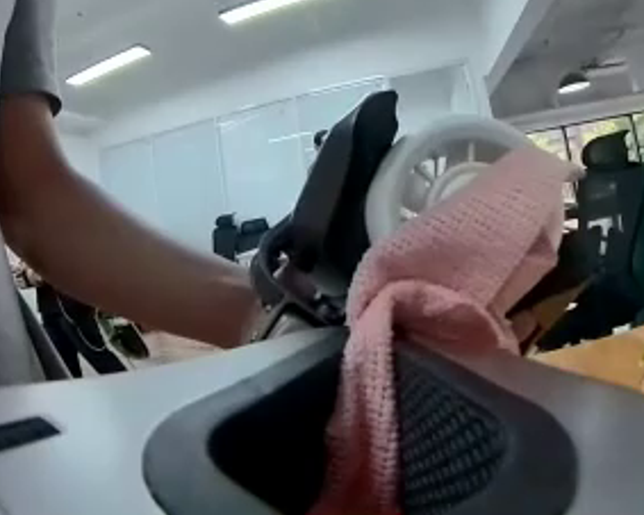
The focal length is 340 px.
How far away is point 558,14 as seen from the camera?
3.258 meters

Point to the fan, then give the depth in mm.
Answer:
(424, 165), 115 mm

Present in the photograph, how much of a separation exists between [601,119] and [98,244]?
632.1 cm

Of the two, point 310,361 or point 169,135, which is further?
point 169,135

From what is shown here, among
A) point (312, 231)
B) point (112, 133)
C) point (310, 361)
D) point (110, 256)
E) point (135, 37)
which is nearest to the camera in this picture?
point (310, 361)

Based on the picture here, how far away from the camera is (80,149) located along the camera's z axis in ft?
14.419

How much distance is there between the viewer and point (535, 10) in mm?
1632

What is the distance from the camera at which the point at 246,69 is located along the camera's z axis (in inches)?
154.27

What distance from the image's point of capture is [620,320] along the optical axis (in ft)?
3.588

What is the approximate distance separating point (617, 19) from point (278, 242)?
6.365 m

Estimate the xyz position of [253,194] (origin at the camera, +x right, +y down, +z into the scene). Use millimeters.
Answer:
(-829, -725, 4095)

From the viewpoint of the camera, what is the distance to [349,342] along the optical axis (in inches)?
4.20

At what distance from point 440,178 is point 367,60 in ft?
12.924

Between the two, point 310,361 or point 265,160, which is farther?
point 265,160

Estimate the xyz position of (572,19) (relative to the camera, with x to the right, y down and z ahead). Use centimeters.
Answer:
(364.7, -330.6, 333.4)

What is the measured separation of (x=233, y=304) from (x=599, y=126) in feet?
20.381

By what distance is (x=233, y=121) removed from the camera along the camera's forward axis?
399.6cm

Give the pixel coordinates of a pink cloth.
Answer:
[424,301]

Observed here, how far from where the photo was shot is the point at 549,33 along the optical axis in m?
3.714
